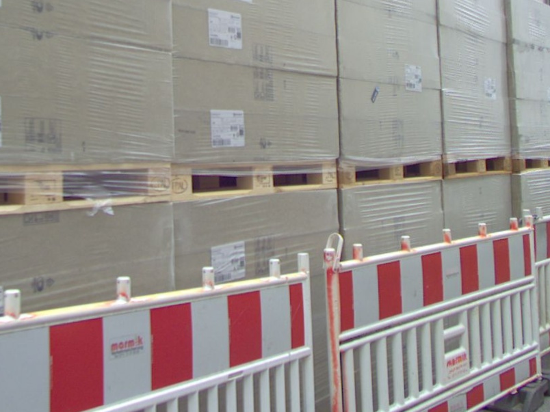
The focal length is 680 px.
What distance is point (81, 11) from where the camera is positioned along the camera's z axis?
7.11 feet

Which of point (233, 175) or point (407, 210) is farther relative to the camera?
point (407, 210)

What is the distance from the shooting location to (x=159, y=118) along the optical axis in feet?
8.06

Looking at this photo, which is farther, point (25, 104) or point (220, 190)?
point (220, 190)

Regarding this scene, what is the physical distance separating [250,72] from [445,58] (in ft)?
6.44

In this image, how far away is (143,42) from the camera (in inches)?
94.6

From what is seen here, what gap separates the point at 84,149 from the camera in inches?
85.2

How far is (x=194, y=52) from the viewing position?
268cm

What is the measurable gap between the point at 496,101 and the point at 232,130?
290 cm

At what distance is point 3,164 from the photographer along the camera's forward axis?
1908 millimetres

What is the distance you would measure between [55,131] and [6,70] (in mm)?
241

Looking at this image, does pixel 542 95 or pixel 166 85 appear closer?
pixel 166 85

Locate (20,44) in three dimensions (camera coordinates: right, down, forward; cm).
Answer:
(-79, -48, 199)

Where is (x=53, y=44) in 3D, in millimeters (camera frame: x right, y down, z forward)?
(-703, -492, 2060)

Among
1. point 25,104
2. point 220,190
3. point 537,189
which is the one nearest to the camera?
point 25,104

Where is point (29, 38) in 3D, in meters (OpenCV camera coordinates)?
(-0.76, -0.50, 2.00)

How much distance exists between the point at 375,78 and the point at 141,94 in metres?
1.75

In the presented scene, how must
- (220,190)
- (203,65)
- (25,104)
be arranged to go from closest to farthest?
(25,104)
(203,65)
(220,190)

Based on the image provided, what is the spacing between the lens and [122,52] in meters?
2.32

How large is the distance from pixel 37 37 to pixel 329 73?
5.77 feet

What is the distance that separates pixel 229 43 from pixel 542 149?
3.78 meters

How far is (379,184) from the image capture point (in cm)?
383

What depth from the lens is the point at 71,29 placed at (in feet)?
6.97
